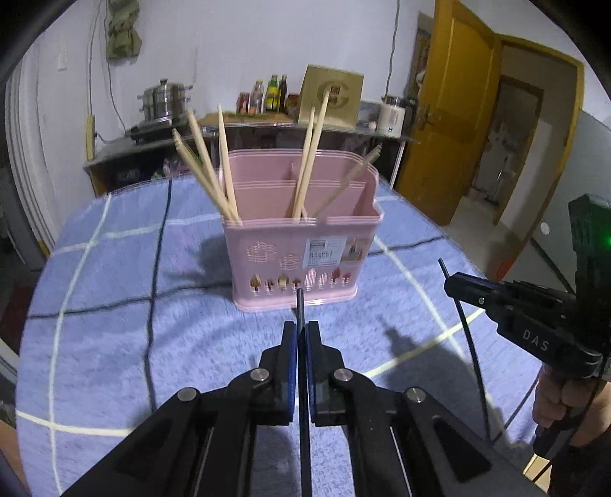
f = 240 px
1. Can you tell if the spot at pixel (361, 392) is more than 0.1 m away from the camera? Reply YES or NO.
NO
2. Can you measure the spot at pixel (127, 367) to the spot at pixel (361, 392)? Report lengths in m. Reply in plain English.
roughly 0.227 m
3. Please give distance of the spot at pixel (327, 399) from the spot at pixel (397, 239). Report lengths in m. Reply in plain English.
They're about 0.348 m apart.
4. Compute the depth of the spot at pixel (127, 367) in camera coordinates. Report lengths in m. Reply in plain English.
Roughly 0.170 m from the viewpoint.
